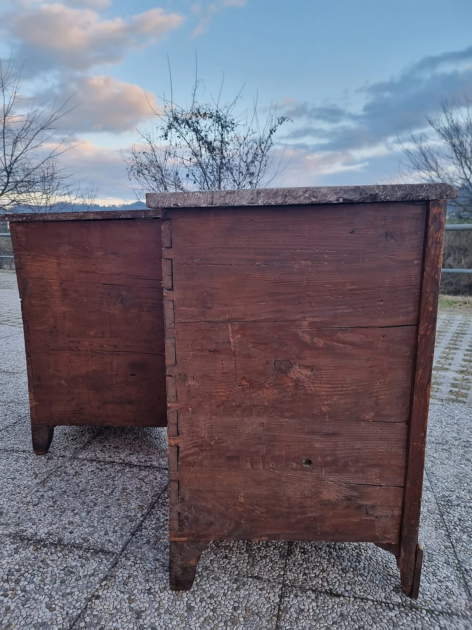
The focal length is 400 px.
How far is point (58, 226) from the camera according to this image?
6.79 ft

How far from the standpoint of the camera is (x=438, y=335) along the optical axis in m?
5.13

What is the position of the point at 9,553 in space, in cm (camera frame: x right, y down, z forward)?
(-90, 94, 157)

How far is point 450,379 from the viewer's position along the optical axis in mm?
3688

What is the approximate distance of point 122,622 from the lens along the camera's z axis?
1287 mm

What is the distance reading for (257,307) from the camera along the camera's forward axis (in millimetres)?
1269

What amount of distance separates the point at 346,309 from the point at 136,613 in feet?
4.01

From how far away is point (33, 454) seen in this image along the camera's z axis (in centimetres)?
233

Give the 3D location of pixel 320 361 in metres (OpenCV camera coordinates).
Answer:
(0.27, 0.15, 1.29)

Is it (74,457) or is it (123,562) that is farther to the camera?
(74,457)

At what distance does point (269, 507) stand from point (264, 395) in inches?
16.6

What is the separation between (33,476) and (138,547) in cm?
85

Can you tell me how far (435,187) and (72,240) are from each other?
1718mm

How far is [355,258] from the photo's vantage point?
47.8 inches

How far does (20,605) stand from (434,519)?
5.63 feet

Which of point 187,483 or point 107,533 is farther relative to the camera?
point 107,533

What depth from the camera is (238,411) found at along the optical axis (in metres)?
1.34

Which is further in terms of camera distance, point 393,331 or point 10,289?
point 10,289

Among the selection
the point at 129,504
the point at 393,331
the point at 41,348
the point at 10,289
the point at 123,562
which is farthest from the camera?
the point at 10,289

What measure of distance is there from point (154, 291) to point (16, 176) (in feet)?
23.4

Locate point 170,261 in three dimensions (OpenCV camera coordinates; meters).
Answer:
(-0.21, -0.17, 1.27)

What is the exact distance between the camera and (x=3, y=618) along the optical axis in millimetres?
1291

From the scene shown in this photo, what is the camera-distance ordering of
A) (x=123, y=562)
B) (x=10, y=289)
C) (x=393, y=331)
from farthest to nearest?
(x=10, y=289)
(x=123, y=562)
(x=393, y=331)
